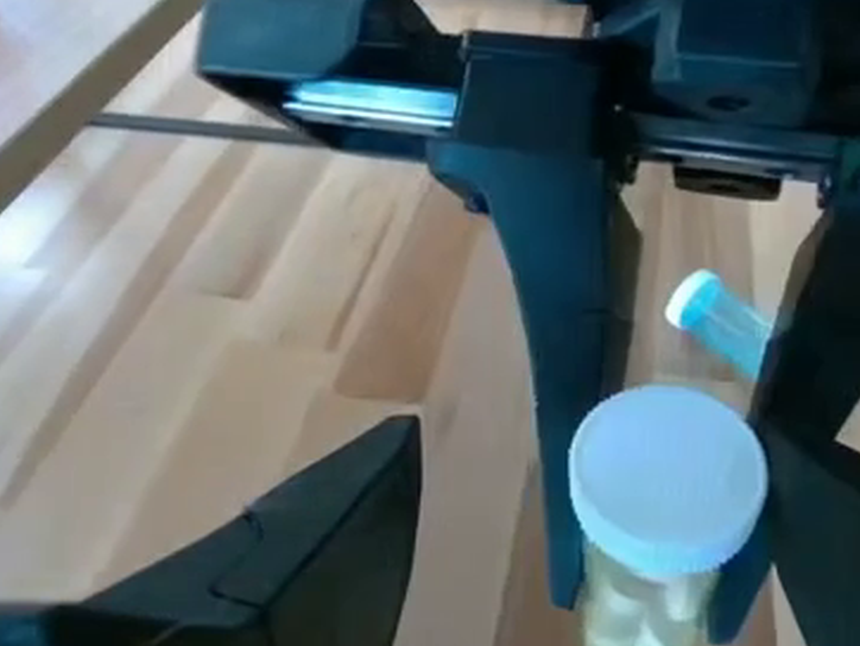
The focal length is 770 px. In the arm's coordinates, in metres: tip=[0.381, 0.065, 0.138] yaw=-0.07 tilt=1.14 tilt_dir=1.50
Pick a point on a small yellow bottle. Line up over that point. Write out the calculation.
Small yellow bottle: pixel (668, 466)
Spot straight below the gripper: (606, 456)
Error right in the picture ~ 0.007 m
Error up in the picture ~ -0.005 m
Picture right, in the arm's axes = (cos(yaw), sin(yaw)) = (cos(-0.07), sin(-0.07)) = (0.998, -0.070)
Picture up, in the arm's axes = (-sin(yaw), cos(yaw)) = (0.070, 0.998)
Move = error right * picture right + error up * picture up = 0.007 * (0.998, -0.070) + (-0.005) * (0.070, 0.998) = (0.007, -0.005) m
Target = tip + move = (0.381, 0.065) + (0.007, -0.005) = (0.388, 0.060) m
Length of the move = sqrt(0.007**2 + (-0.005)**2) = 0.009 m
Lined up already (within 0.02 m)? 0.009 < 0.02, so yes
